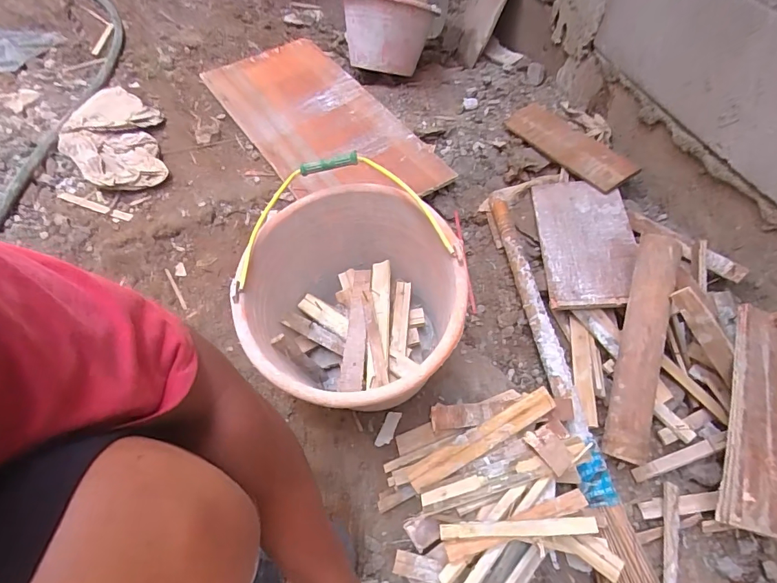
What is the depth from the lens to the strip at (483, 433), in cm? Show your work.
Edges: (410, 483), (550, 396)
Real size parallel to the image plane ~ 22.6 cm
Size in pixels = sqrt((550 - 410)**2 + (483 - 396)**2) = 165 px
Focal length ~ 440 px
Depth = focal length * real size / size in pixels = 440 * 22.6 / 165 = 60.3 cm
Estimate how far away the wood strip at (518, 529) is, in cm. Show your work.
Edges: (439, 533), (597, 525)
Real size parallel to the image plane ~ 18.2 cm
Size in pixels = sqrt((597 - 439)**2 + (533 - 525)**2) = 158 px
Depth = focal length * real size / size in pixels = 440 * 18.2 / 158 = 50.7 cm
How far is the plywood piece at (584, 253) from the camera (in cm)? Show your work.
Edges: (583, 181), (583, 308)
Real size parallel to the image plane ~ 23.8 cm
Size in pixels = 308 - 181 = 127 px
Depth = focal length * real size / size in pixels = 440 * 23.8 / 127 = 82.5 cm
